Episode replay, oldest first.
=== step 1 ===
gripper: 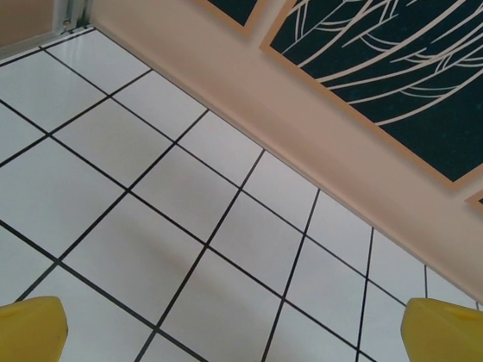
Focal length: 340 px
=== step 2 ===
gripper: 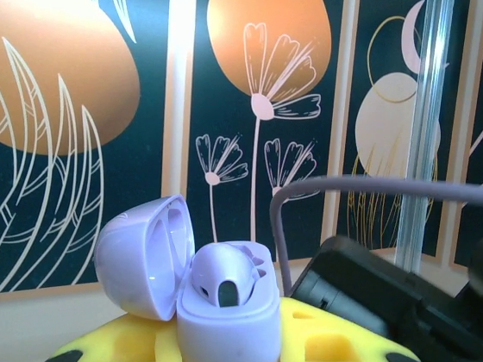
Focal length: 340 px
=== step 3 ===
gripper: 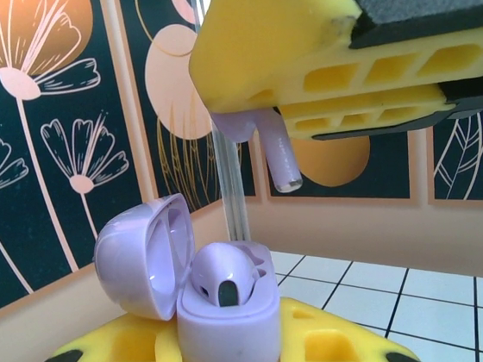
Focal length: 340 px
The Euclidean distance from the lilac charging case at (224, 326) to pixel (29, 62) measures 0.568 m.
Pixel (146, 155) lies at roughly 0.673 m from the camera.
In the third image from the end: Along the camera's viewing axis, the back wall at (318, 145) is 0.510 m out.
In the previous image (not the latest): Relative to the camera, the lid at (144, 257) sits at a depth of 0.061 m.
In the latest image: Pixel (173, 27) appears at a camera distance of 0.741 m.
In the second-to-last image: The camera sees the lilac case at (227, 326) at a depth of 0.056 m.
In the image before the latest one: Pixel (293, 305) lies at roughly 0.079 m from the camera.
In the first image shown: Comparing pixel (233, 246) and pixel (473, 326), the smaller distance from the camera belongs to pixel (473, 326).
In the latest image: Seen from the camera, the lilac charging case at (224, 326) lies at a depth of 0.056 m.
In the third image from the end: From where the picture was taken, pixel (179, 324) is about 0.293 m away.
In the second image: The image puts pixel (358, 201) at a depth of 0.777 m.
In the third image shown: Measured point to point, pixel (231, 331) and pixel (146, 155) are 0.648 m apart.
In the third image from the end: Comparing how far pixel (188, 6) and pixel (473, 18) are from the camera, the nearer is pixel (473, 18).
